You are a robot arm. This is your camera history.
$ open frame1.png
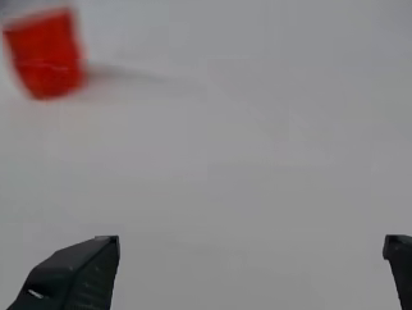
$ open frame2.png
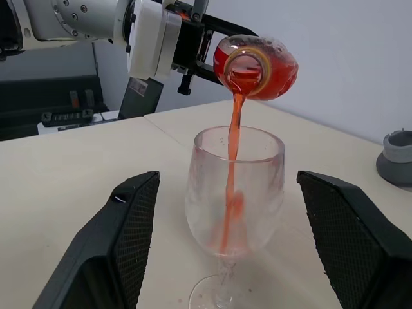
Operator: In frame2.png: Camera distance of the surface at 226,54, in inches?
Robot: 6.8
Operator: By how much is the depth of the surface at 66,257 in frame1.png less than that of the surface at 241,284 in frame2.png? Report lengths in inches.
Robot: 7.1
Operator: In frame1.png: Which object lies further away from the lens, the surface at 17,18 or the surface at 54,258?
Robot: surface at 17,18
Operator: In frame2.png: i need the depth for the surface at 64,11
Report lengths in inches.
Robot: 9.0
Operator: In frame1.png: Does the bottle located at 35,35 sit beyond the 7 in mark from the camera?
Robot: Yes.
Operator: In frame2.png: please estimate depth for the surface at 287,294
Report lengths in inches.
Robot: 10.1
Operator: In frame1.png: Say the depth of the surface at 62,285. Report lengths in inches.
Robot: 2.8
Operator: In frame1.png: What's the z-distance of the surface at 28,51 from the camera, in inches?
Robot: 17.0
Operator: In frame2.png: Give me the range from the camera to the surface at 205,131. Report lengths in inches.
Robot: 6.7
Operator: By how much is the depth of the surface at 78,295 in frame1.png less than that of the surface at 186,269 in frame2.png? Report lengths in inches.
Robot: 8.1
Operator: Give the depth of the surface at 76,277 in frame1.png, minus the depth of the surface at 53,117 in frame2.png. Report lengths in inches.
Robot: -37.6
